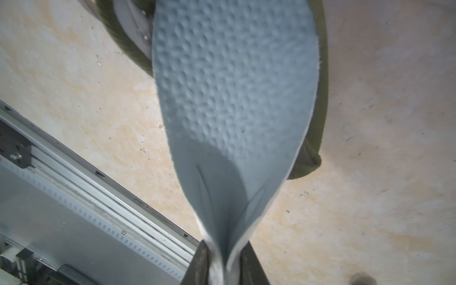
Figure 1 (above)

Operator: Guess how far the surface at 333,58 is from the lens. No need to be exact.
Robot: The camera sees the surface at 333,58 at a depth of 0.13 m.
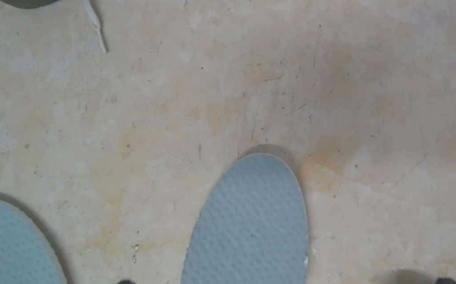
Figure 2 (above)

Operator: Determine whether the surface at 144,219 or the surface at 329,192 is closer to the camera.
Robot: Checking the surface at 144,219 against the surface at 329,192, the one with less depth is the surface at 329,192.
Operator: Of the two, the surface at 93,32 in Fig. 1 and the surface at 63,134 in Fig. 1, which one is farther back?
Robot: Comparing the surface at 63,134 in Fig. 1 and the surface at 93,32 in Fig. 1, the more distant object is the surface at 63,134 in Fig. 1.
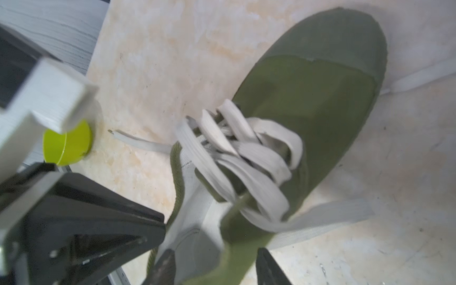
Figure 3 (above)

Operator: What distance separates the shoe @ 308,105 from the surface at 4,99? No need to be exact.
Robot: From the shoe @ 308,105 to the surface at 4,99 it is 0.15 m.
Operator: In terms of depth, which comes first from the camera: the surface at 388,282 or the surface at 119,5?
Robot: Between the surface at 388,282 and the surface at 119,5, the one more in the foreground is the surface at 388,282.
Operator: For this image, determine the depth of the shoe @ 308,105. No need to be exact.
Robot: The shoe @ 308,105 appears at a camera distance of 0.12 m.
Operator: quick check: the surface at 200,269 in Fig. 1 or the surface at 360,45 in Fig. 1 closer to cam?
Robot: Out of the surface at 200,269 in Fig. 1 and the surface at 360,45 in Fig. 1, closest to the camera is the surface at 200,269 in Fig. 1.
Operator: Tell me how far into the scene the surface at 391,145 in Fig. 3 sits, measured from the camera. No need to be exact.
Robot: The z-distance from the camera to the surface at 391,145 in Fig. 3 is 0.14 m.
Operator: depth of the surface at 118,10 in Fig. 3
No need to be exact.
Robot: The distance between the lens and the surface at 118,10 in Fig. 3 is 0.34 m.
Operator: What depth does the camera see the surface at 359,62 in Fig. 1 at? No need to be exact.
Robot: The camera is separated from the surface at 359,62 in Fig. 1 by 0.13 m.
